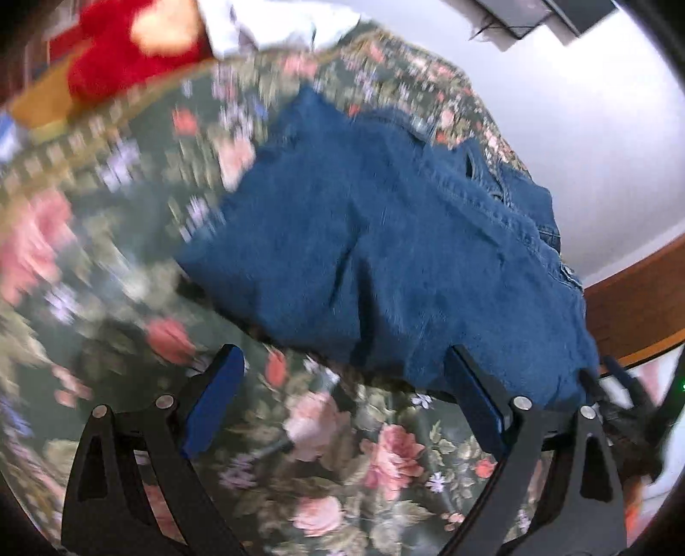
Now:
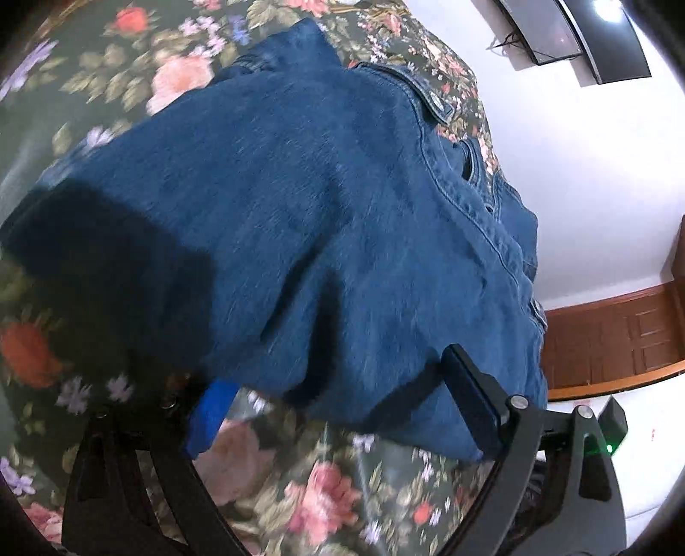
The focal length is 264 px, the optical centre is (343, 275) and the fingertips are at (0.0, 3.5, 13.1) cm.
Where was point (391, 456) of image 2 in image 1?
[448, 415]
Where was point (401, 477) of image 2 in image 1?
[459, 434]
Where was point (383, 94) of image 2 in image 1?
[376, 135]
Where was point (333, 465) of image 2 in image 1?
[399, 427]
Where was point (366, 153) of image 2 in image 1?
[373, 181]
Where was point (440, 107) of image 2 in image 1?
[423, 130]
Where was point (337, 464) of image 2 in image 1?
[402, 424]
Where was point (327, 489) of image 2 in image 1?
[396, 447]
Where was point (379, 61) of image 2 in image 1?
[372, 97]
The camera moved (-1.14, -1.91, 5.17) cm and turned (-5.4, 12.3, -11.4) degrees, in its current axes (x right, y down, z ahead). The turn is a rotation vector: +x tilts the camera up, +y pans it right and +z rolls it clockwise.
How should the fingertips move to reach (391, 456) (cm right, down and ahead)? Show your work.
Match in image 1: (448, 415)
Lens distortion: too large to triangulate
Estimated depth ≈ 14.4 cm
Right of the camera ≈ 3.2 cm
Down from the camera ≈ 12.1 cm
From the fingertips = (right, down, depth) − fingertips = (3.2, 12.1, 14.4) − (0.0, 3.5, 13.1) = (3.2, 8.6, 1.3) cm
If I closed now, would that point be between the fingertips? no
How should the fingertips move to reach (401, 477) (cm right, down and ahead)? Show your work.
Match in image 1: (459, 434)
Lens distortion: too large to triangulate
Estimated depth ≈ 13.9 cm
Right of the camera ≈ 4.0 cm
Down from the camera ≈ 14.0 cm
From the fingertips = (right, down, depth) − fingertips = (4.0, 14.0, 13.9) − (0.0, 3.5, 13.1) = (4.0, 10.5, 0.8) cm
If I closed now, would that point be between the fingertips? no
